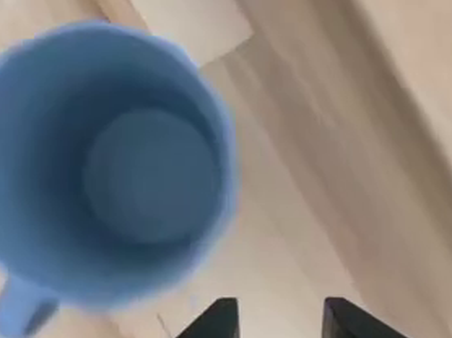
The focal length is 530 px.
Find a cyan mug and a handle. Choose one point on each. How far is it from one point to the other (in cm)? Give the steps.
Cyan mug: at (96, 134), depth ~ 25.7 cm
Handle: at (23, 307), depth ~ 18.7 cm
Offset across the image ~ 7.5 cm
Depth offset = 25.7 - 18.7 = 7.0 cm
Straight-line distance = sqrt(offset across the image**2 + depth offset**2) = sqrt(7.5**2 + 7.0**2) = 10.3 cm
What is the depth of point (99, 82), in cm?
21.3
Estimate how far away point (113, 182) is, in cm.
26.2
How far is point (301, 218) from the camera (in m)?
0.259
